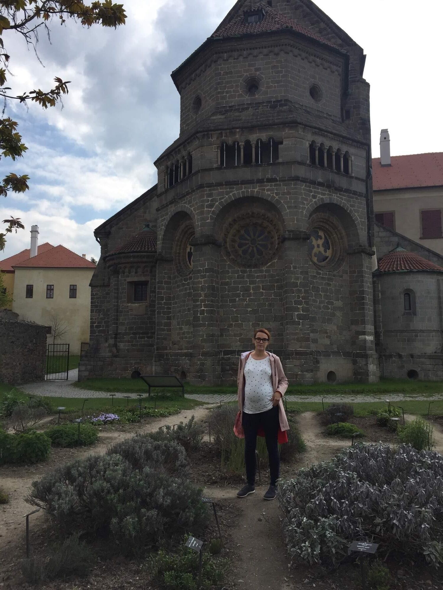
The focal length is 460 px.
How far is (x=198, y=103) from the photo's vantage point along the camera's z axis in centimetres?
2283

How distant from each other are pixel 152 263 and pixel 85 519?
62.5 ft

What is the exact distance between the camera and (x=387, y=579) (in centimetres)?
381

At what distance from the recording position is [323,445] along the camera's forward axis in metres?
8.65

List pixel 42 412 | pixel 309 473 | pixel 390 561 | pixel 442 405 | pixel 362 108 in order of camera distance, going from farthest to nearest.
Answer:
pixel 362 108
pixel 442 405
pixel 42 412
pixel 309 473
pixel 390 561

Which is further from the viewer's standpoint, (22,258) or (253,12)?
(22,258)

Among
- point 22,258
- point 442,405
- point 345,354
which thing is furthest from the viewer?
point 22,258

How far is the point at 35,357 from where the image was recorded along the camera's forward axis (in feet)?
79.4

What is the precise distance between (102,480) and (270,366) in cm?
238

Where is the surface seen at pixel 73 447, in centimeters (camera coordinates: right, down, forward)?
(-269, 276, 838)

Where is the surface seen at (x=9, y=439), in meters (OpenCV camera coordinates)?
(-3.37, 2.30, 7.35)

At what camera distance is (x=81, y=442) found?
8484 mm

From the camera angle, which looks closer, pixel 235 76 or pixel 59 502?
pixel 59 502

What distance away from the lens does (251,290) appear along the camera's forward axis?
63.2ft

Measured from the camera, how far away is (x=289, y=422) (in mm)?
9672

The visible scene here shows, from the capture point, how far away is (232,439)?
730 cm

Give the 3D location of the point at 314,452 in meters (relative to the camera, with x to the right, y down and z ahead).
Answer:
(1.64, 2.76, 8.09)

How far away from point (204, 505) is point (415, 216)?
33.7 m

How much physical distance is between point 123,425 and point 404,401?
9.08 metres

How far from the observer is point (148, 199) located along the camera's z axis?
2597 cm

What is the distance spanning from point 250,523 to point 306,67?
21.1m

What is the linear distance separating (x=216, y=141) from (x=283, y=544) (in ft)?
58.7
